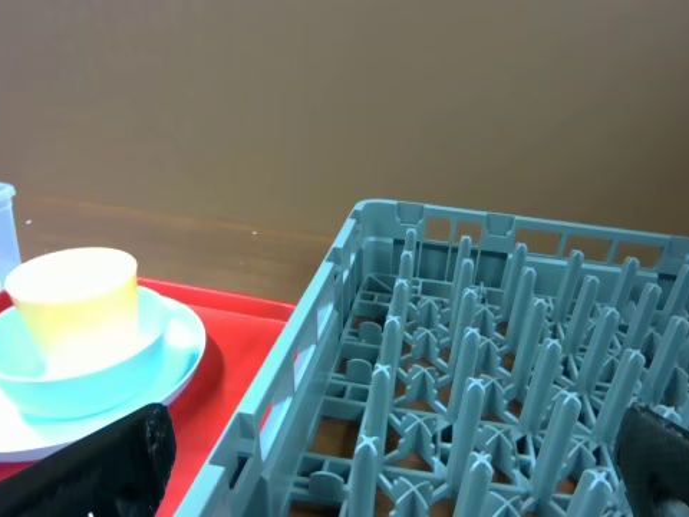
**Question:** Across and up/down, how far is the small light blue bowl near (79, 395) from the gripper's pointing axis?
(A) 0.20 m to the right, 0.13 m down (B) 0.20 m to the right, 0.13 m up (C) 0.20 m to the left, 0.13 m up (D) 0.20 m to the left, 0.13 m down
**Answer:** (D)

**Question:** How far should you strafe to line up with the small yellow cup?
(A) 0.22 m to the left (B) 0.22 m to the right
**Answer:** (A)

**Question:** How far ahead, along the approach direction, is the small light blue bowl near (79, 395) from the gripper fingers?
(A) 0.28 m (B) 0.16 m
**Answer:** (B)

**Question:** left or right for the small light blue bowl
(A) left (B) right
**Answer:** (A)

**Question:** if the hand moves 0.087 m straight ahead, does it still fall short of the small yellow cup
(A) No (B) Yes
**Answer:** (B)

